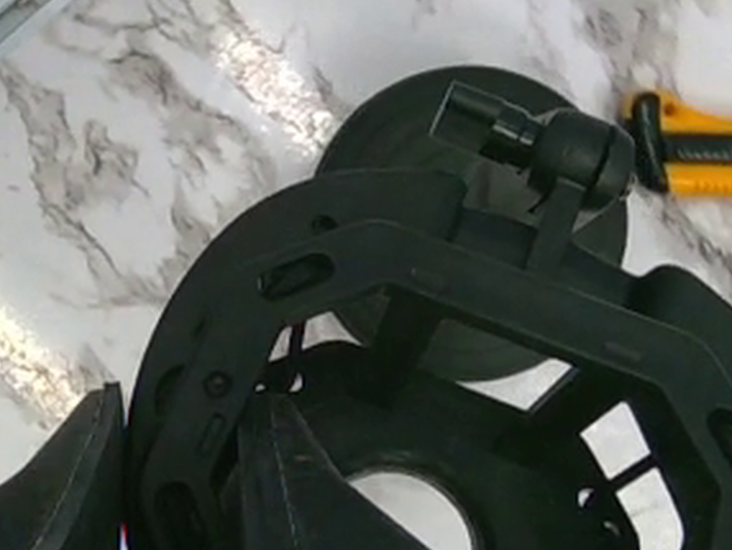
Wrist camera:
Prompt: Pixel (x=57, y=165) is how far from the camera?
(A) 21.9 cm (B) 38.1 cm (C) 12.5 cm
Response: (B) 38.1 cm

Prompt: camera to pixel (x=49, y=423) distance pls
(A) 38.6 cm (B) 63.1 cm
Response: (A) 38.6 cm

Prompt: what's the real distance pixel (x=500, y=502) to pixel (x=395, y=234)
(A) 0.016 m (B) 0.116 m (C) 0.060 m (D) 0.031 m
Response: (C) 0.060 m

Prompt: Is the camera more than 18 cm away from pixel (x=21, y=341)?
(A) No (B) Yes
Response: (B) Yes

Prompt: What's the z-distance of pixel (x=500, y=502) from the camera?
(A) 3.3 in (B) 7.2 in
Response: (B) 7.2 in

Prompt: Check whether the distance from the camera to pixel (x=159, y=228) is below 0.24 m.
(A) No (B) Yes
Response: (A) No

